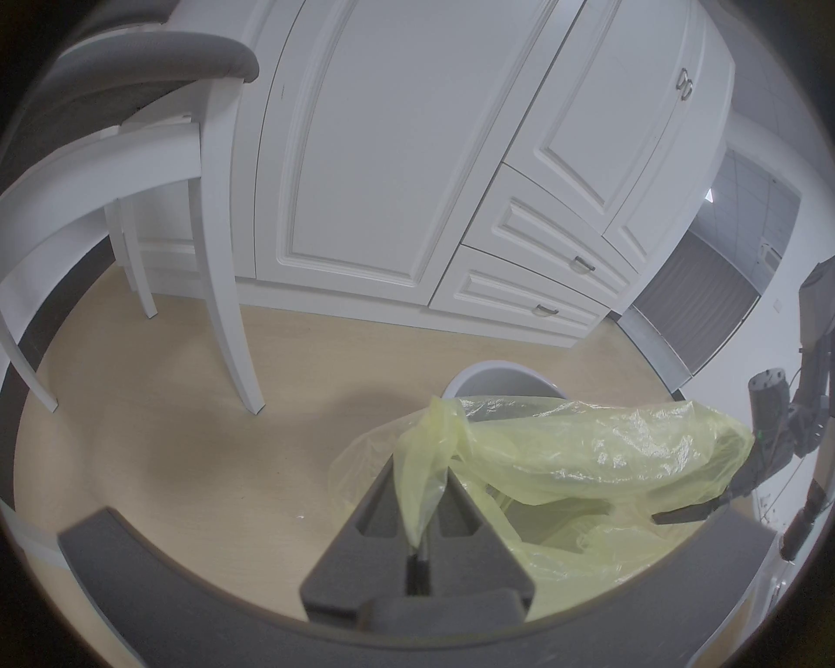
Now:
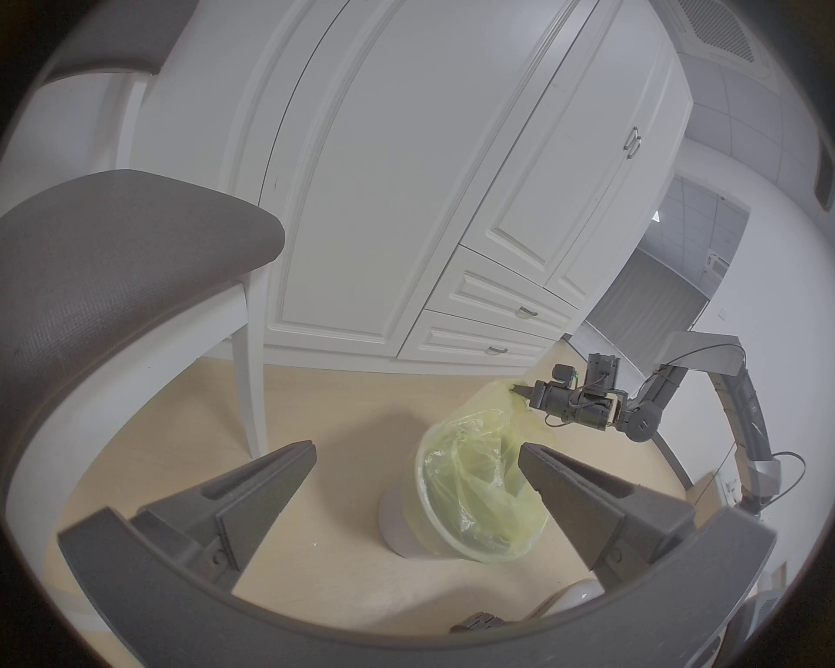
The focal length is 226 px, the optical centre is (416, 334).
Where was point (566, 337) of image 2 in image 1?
[614, 316]
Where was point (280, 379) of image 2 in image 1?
[293, 324]
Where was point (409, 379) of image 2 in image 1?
[442, 336]
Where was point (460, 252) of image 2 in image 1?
[504, 173]
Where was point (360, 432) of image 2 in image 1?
[378, 388]
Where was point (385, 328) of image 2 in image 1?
[414, 267]
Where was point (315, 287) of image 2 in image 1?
[329, 210]
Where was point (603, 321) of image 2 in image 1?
[651, 308]
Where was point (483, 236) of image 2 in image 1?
[531, 156]
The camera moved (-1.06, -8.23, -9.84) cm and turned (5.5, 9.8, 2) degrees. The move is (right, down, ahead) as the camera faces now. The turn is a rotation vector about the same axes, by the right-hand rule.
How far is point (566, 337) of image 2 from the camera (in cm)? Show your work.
In image 1: (614, 316)
Lens distortion: too large to triangulate
Estimated depth ≈ 231.4 cm
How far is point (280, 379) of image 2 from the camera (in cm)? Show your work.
In image 1: (293, 324)
Lens distortion: too large to triangulate
Estimated depth ≈ 52.1 cm
